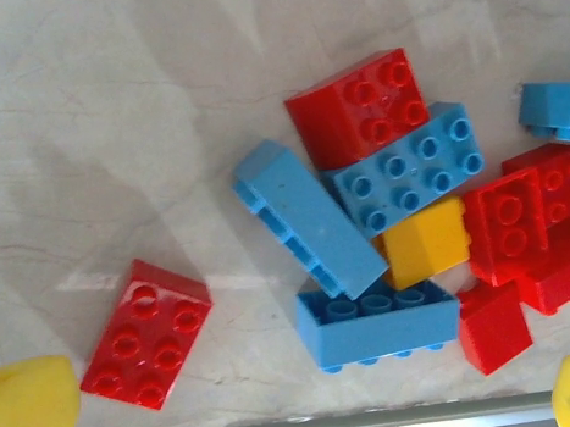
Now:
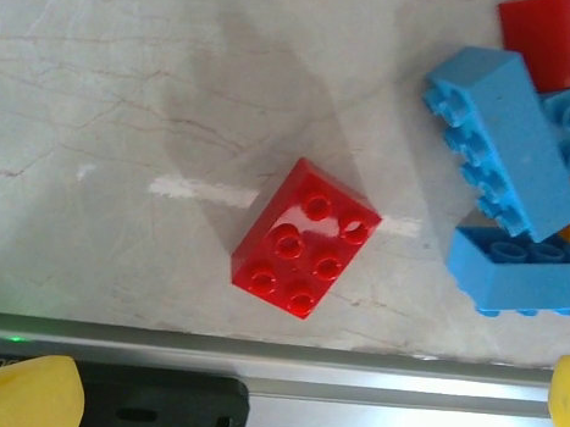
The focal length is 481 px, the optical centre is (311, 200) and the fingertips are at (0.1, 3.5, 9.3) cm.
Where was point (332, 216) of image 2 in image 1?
[167, 308]
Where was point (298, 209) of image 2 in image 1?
[133, 308]
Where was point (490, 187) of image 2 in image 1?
[299, 259]
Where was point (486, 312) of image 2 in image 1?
[330, 369]
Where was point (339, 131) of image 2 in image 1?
[166, 230]
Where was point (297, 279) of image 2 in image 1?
[143, 374]
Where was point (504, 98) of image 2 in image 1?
[287, 185]
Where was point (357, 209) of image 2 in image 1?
[187, 298]
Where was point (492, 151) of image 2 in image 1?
[290, 230]
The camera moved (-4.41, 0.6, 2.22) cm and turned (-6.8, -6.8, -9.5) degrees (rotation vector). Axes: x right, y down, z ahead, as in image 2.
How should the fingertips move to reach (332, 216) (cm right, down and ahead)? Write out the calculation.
In image 1: (167, 308)
Lens distortion: small
Corrected for the turn = (167, 308) rotated by (6.8, 6.8, 9.5) degrees = (219, 228)
Shift in x = 219 − 332 = -113 px
Pixels from centre = 219 − 311 = -92 px
Depth = (focal length × move right − pixels from centre × move ahead) / shift = (481 × (-4.41) − (-92) × 2.22) / (-113) = (-2121.21 − (-204.24)) / (-113) = -1916.97 / (-113) = 17.0 cm
Right of the camera = (x − centre x) × depth / focal length = (332 − 311) × 17.0 / 481 = 0.7 cm
Down from the camera = (y − centre y) × depth / focal length = (216 − 200) × 17.0 / 481 = 0.6 cm
From the fingertips = (right, down, depth) − fingertips = (0.7, 0.6, 17.0) − (0.1, 3.5, 9.3) = (0.6, -2.9, 7.7) cm
Is that point where the fingertips would close? no
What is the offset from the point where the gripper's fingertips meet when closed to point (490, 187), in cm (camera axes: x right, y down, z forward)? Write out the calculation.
In image 1: (299, 259)
Lens distortion: small
Corrected for the turn = (299, 259) rotated by (6.8, 6.8, 9.5) degrees = (351, 204)
Shift in x = 351 − 490 = -139 px
Pixels from centre = 351 − 311 = 40 px
Depth = (focal length × move right − pixels from centre × move ahead) / shift = (481 × (-4.41) − 40 × 2.22) / (-139) = (-2121.21 − 88.8) / (-139) = -2210.01 / (-139) = 15.9 cm
Right of the camera = (x − centre x) × depth / focal length = (490 − 311) × 15.9 / 481 = 5.9 cm
Down from the camera = (y − centre y) × depth / focal length = (187 − 200) × 15.9 / 481 = -0.4 cm
From the fingertips = (right, down, depth) − fingertips = (5.9, -0.4, 15.9) − (0.1, 3.5, 9.3) = (5.8, -3.9, 6.6) cm
Is that point where the fingertips would close? no
